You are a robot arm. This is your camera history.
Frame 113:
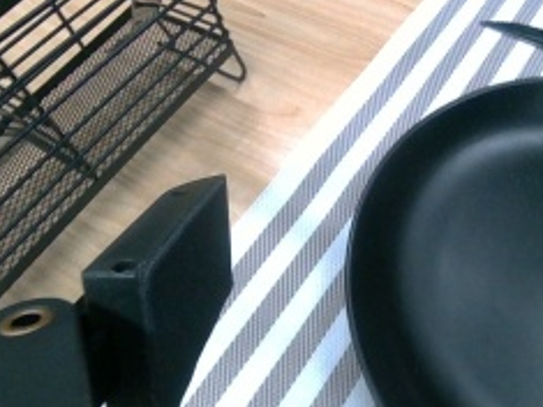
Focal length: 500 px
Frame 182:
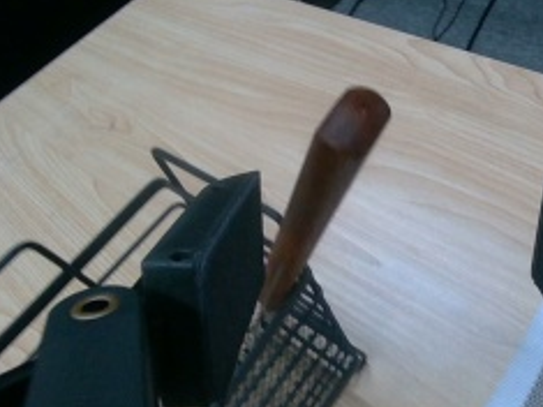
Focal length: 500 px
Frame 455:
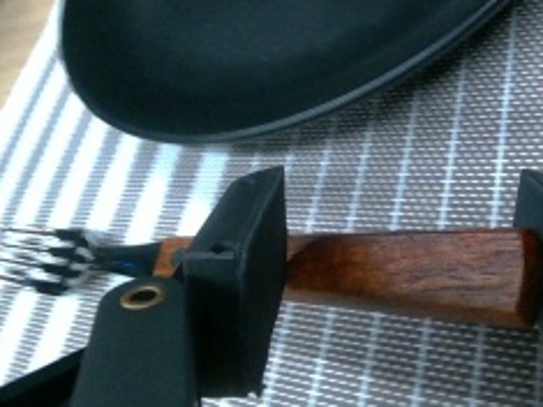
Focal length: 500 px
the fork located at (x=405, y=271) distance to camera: 11 centimetres
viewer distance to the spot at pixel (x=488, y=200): 12 centimetres
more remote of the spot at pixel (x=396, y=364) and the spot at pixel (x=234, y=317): the spot at pixel (x=396, y=364)
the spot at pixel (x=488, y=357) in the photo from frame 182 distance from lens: 25 centimetres
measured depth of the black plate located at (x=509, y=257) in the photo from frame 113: 21 centimetres
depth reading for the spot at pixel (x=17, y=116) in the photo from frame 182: 50 centimetres
